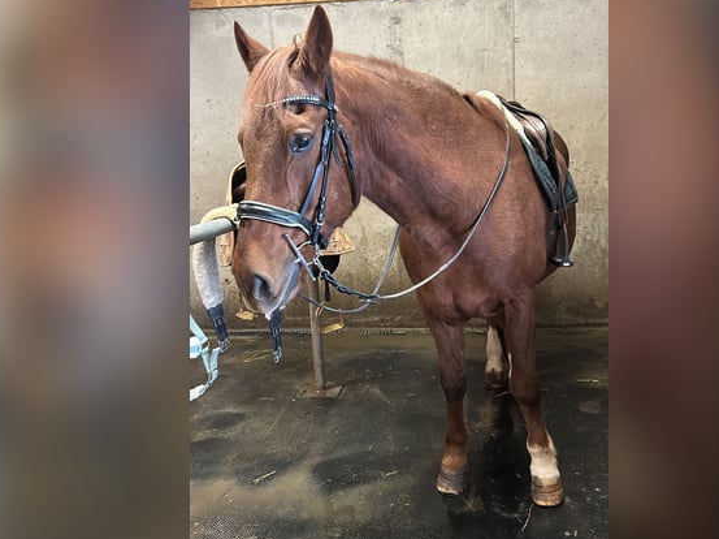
Q1. What's the distance from my viewpoint to the chestnut horse? A rough figure will do.
A1. About 2.2 metres from the camera.

